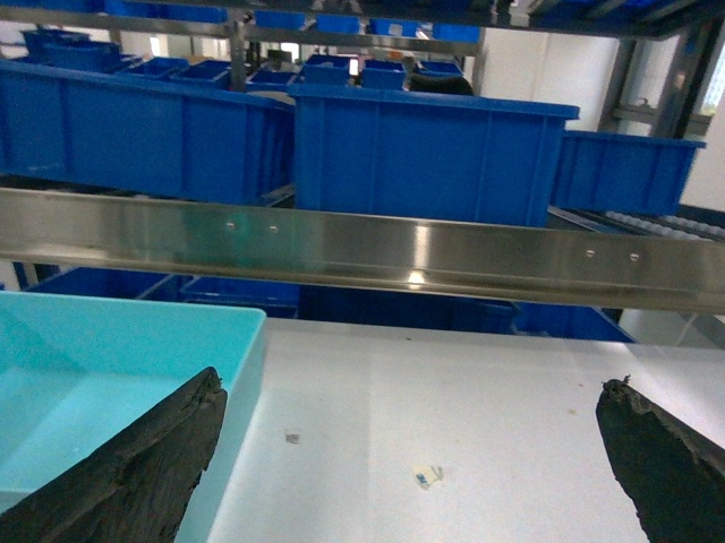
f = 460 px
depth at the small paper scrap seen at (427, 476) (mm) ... 437
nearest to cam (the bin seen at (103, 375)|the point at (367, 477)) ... point at (367, 477)
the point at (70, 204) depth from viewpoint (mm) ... 583
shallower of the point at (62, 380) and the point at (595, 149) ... point at (62, 380)
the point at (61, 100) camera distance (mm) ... 691
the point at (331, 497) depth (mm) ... 409
